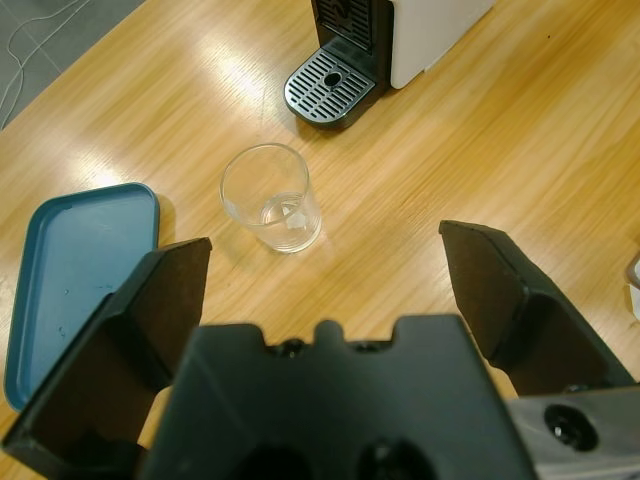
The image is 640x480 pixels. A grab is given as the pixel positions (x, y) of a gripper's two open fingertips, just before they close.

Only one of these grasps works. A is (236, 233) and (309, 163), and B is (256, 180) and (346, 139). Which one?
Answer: A

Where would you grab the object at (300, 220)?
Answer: [[231, 227], [315, 168]]

